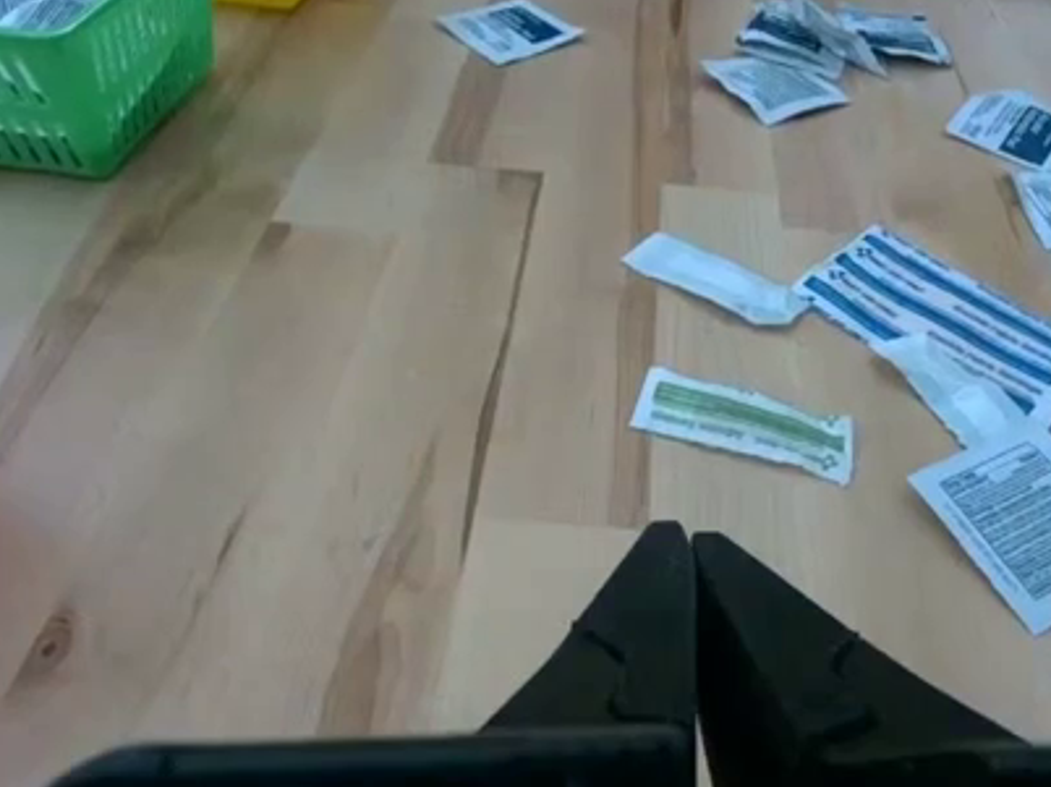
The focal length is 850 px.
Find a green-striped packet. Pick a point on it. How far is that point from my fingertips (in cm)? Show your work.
Where the fingertips would meet: pixel (700, 566), depth ≈ 11.0 cm
Green-striped packet: pixel (728, 419), depth ≈ 23.7 cm
Forward = object depth - fingertip depth = 23.7 - 11.0 = 12.7 cm
Right of the fingertips ≈ 2.0 cm
Down from the fingertips ≈ -1.9 cm
Distance = √(forward² + right² + down²) = √(12.7² + 2.0² + (-1.9)²) = 13.0 cm
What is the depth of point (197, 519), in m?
0.203
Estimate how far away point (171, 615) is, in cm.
18.6
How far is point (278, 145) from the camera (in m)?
0.313
